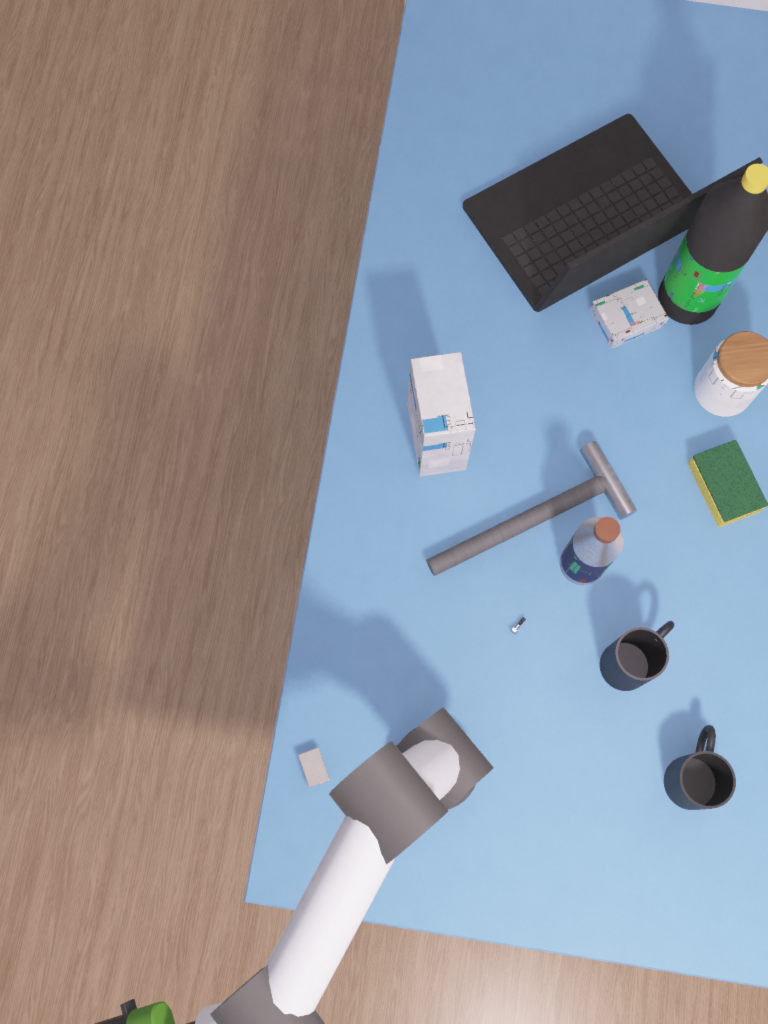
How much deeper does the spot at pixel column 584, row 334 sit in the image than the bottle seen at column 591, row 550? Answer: 0.23 m.
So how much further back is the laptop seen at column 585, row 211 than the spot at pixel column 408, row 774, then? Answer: 0.53 m.
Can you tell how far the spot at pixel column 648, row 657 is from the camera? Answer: 1.46 m.
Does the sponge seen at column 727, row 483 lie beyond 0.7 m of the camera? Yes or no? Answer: Yes.
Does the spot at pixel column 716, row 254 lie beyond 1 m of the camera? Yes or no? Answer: Yes.
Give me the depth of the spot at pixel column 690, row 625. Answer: 1.49 m.
